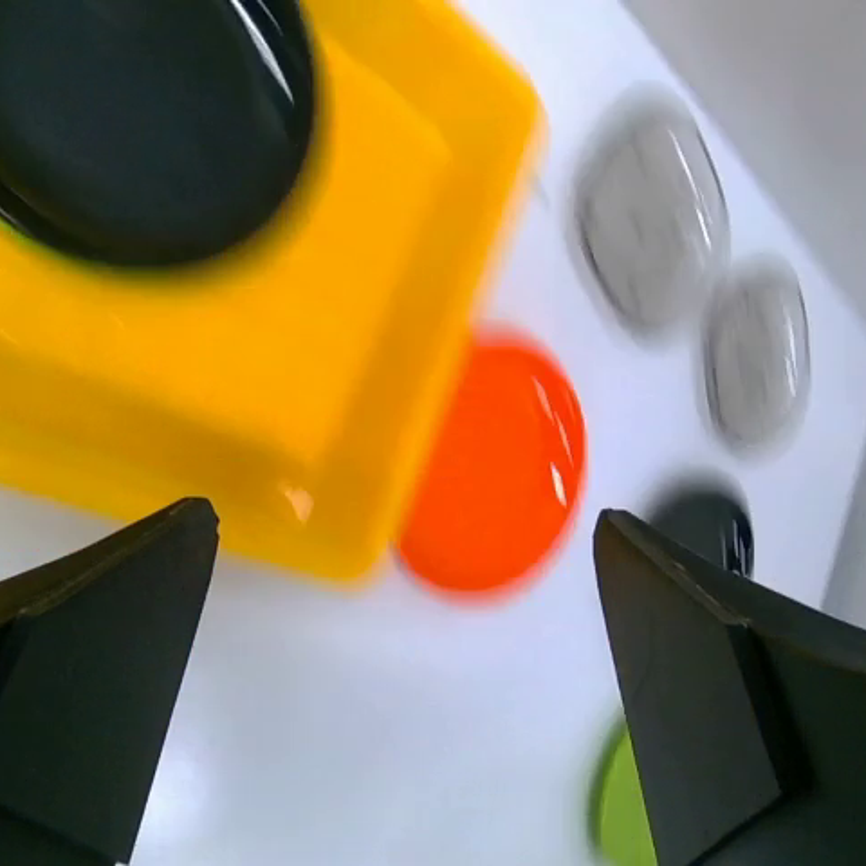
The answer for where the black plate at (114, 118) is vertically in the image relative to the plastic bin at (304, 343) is up.
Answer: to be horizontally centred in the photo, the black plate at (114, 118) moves right.
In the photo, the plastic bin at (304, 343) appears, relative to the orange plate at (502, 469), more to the left.
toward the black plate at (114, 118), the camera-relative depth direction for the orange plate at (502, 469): closer
